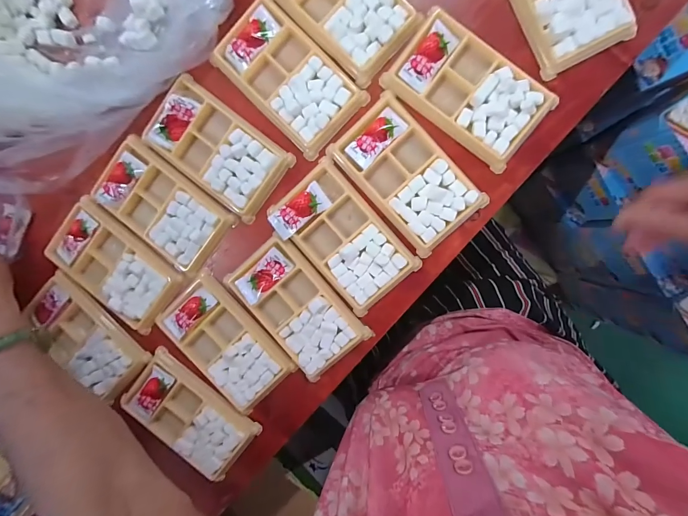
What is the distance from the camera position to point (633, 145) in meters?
0.481

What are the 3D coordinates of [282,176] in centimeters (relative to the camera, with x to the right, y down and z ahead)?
(-6.0, -8.0, 32.0)

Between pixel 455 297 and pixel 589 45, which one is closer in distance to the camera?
pixel 589 45

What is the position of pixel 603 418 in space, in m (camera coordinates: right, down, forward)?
(0.187, 0.116, 0.235)

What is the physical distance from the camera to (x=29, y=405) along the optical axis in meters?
0.258

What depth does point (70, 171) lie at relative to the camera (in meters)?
0.332

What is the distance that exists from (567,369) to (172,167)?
0.429 meters

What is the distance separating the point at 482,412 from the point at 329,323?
0.156 metres

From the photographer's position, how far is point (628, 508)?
0.587 feet

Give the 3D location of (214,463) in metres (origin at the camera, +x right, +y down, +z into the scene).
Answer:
(-0.135, 0.214, 0.339)

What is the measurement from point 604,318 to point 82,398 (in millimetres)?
1046

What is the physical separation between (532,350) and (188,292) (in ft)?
1.155

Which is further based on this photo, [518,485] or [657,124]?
[657,124]

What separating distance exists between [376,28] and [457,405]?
35.4 centimetres

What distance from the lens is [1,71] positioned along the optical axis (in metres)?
0.299

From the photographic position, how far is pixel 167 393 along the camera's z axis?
0.341 meters

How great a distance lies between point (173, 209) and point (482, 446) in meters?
0.348

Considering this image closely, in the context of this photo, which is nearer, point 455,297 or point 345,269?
point 345,269

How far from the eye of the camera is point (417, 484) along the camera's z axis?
0.245 m

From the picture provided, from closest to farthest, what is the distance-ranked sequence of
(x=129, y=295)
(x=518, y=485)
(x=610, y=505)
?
(x=610, y=505), (x=518, y=485), (x=129, y=295)

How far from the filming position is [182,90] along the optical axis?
313 millimetres

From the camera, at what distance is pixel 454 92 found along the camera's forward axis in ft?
0.976

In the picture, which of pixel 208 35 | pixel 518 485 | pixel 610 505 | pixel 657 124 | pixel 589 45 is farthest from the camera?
pixel 657 124
